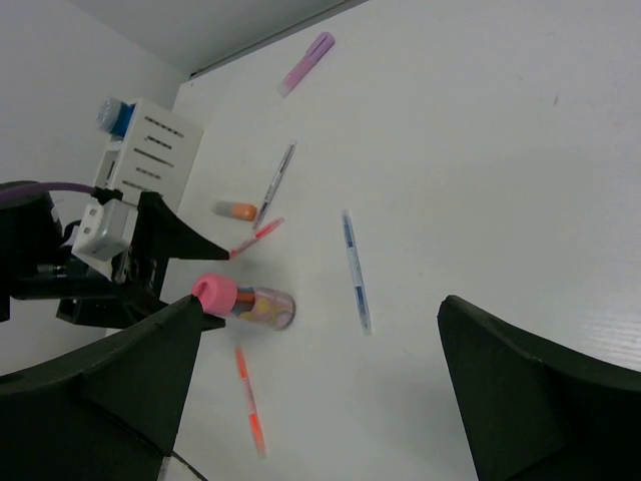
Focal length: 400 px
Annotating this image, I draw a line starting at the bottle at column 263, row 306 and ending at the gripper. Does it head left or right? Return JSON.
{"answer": "right"}
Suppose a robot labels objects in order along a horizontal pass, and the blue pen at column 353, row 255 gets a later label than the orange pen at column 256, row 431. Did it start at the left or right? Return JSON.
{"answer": "left"}
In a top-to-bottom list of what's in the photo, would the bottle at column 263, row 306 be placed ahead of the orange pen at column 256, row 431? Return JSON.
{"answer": "yes"}
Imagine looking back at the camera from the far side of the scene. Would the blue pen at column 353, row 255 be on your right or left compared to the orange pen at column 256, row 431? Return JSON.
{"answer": "left"}
